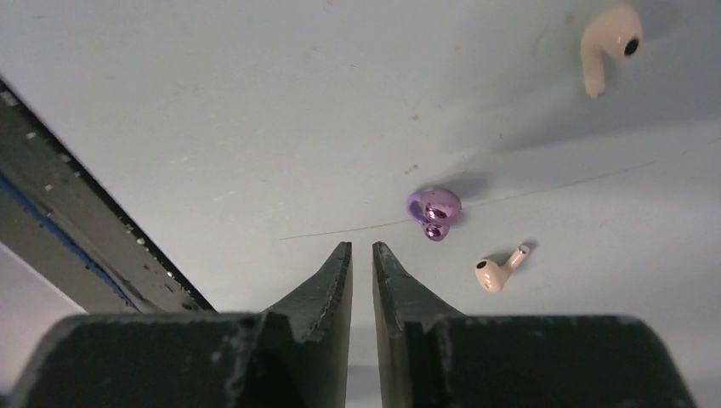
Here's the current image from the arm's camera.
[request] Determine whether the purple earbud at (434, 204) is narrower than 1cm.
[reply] no
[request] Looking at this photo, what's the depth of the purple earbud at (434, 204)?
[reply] 17.5cm
